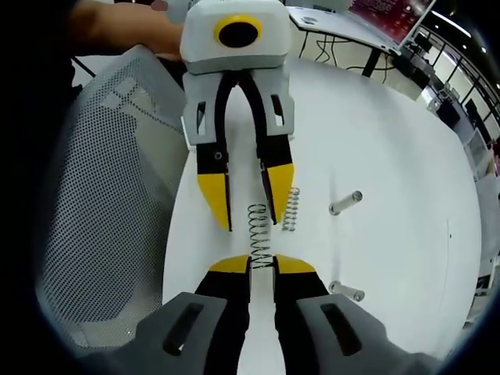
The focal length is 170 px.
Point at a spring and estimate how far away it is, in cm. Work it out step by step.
Position in the image: (292, 205)
Endpoints: (288, 230), (295, 187)
Apparent size = √((295 − 288)² + (230 − 187)²) = 44 px
Physical size ≈ 5.4 cm
Depth = focal length × physical size / apparent size = 170 × 5.4 / 44 = 20.9 cm
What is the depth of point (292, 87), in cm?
29.4
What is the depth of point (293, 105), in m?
0.118
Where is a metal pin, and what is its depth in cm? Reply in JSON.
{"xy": [351, 199], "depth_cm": 14.8}
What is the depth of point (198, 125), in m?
0.113
